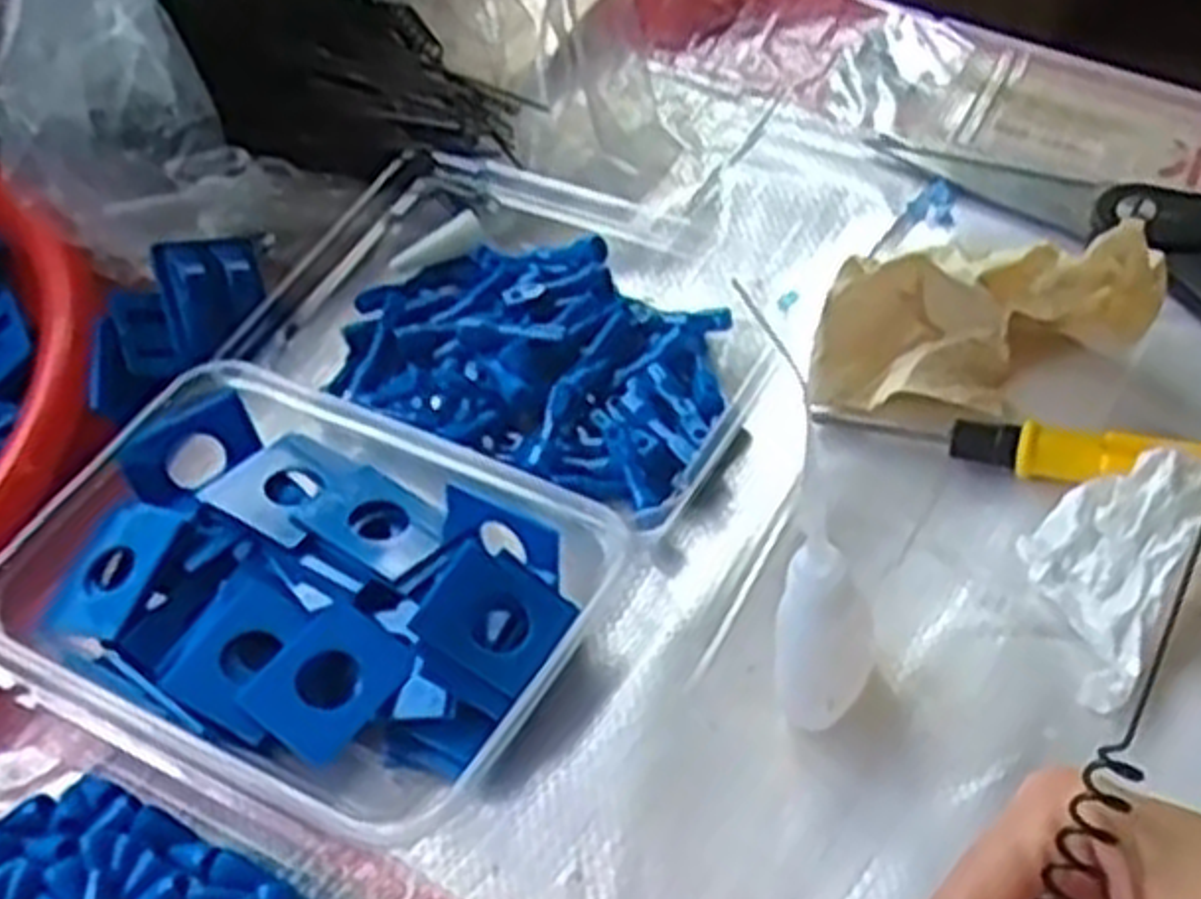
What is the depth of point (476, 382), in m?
0.458
